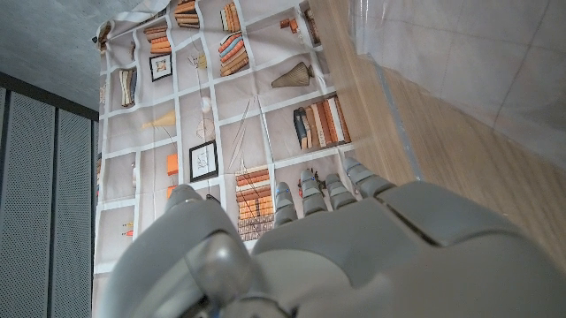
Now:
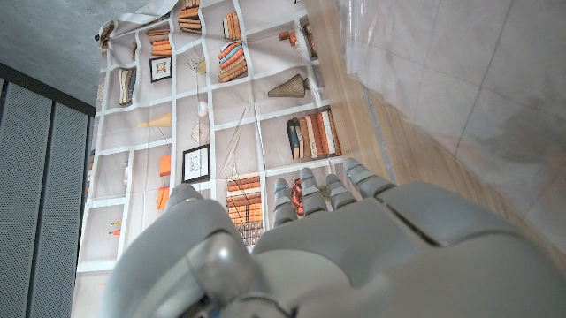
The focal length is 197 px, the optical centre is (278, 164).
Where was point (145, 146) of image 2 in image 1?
[151, 146]
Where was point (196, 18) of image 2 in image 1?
[193, 12]
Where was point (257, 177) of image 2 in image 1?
[266, 170]
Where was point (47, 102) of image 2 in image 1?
[50, 109]
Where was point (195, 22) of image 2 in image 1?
[193, 16]
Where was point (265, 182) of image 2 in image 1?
[274, 174]
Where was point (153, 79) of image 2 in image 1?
[154, 77]
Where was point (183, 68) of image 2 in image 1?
[183, 64]
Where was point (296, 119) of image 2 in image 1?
[302, 108]
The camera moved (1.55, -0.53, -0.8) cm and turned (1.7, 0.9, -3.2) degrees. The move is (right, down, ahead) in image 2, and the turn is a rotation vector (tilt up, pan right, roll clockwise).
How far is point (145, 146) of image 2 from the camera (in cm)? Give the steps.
Same point in image 1: (151, 146)
Lens distortion: small
Corrected for the turn = (151, 146) rotated by (-1.7, -0.9, 3.2) degrees = (148, 145)
Parallax in x = 148 - 145 = 3 px, too small to triangulate
Depth ≈ 68.5 cm
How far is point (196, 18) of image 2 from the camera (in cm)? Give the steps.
Same point in image 1: (193, 12)
Lens distortion: small, but non-square pixels can throw off triangulation
Depth ≈ 80.4 cm
